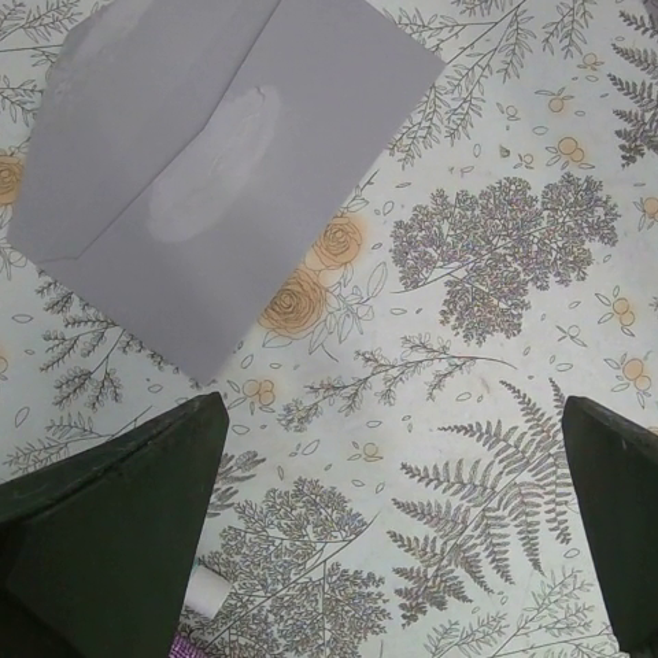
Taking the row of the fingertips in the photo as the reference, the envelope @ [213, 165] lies above it.
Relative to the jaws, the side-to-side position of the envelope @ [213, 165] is 9.6 cm to the left.
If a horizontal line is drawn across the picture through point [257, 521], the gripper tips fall above it.
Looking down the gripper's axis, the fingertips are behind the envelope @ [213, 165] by 18.9 cm.
